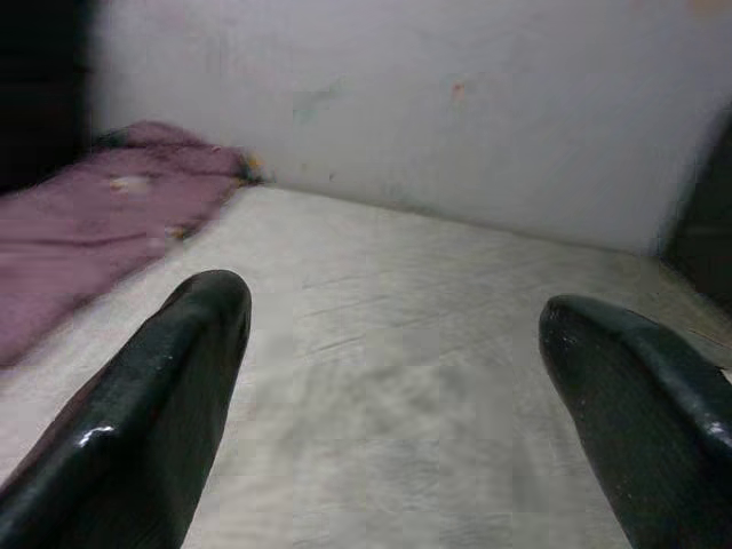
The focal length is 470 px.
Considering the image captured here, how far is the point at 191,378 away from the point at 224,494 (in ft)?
1.69

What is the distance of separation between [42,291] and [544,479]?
0.80 meters

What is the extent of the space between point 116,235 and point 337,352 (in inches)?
21.26

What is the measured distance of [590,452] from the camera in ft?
0.27

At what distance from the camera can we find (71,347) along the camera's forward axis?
2.222 feet

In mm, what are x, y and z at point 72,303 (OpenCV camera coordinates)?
(-477, 53, 743)

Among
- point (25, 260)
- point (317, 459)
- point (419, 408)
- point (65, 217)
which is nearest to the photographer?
point (317, 459)

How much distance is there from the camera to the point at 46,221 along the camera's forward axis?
95.0 cm

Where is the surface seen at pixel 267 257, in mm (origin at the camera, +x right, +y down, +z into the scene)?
(-222, -29, 1012)

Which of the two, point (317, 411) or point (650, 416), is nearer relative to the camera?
point (650, 416)

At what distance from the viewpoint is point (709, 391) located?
6.1cm

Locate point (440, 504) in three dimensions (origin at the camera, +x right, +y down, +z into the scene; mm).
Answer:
(85, 275, 543)

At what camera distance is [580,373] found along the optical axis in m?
0.09

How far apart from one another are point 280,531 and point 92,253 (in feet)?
2.15

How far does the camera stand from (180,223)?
103.6 centimetres

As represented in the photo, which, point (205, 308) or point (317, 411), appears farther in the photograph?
point (317, 411)

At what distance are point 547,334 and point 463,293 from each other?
3.041 feet

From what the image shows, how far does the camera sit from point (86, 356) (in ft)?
2.18

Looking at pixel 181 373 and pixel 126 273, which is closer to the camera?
pixel 181 373

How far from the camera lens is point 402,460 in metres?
0.59

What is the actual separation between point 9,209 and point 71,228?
0.16 m

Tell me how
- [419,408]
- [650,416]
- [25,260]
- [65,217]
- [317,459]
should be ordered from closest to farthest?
1. [650,416]
2. [317,459]
3. [419,408]
4. [25,260]
5. [65,217]

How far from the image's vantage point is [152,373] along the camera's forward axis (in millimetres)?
64
